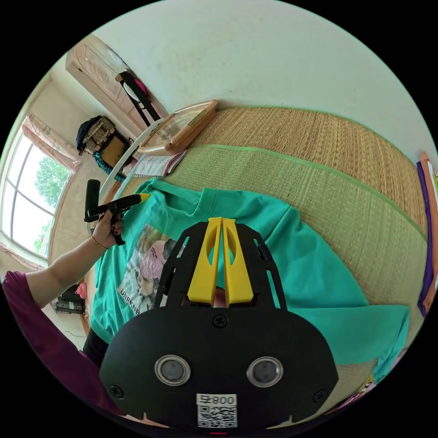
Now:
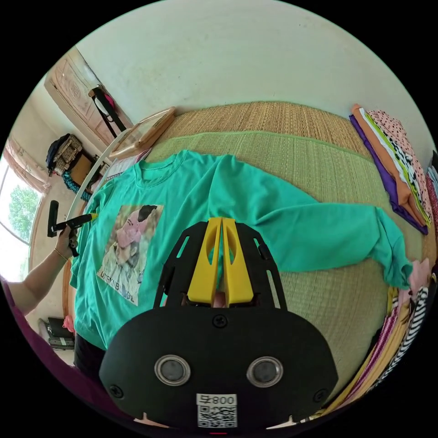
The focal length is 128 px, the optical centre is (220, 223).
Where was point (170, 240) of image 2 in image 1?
hidden
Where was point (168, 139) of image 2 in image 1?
[207, 144]
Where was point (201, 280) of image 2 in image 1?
on the gripper
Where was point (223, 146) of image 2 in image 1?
[282, 180]
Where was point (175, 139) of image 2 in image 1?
[215, 147]
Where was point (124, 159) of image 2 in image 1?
[154, 156]
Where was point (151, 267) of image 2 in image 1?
hidden
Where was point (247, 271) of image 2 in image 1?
on the gripper
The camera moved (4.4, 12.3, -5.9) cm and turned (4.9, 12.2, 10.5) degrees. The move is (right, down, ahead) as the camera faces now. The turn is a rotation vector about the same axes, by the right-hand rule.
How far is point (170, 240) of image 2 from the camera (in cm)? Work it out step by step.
Same point in image 1: hidden, so can't triangulate
Depth by eye ≈ 22.6 cm
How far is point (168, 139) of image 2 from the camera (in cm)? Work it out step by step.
Same point in image 1: (207, 144)
Lens distortion: too large to triangulate
Depth by eye ≈ 39.4 cm
